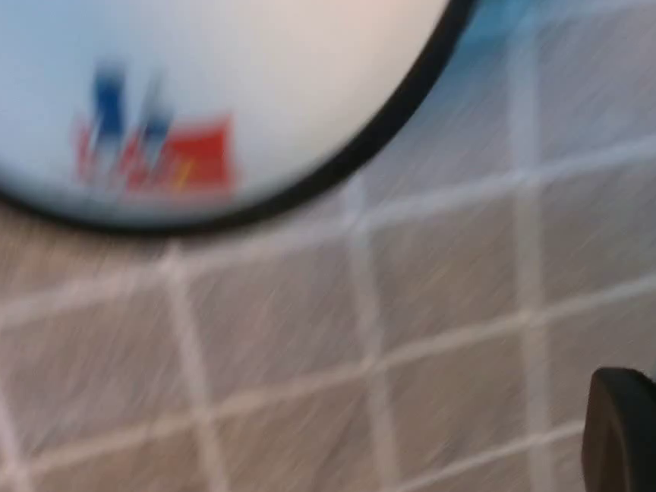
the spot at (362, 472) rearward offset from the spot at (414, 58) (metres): 0.085
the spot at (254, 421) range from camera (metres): 0.189
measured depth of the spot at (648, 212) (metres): 0.186
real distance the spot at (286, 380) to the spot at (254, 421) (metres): 0.015
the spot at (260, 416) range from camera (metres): 0.189
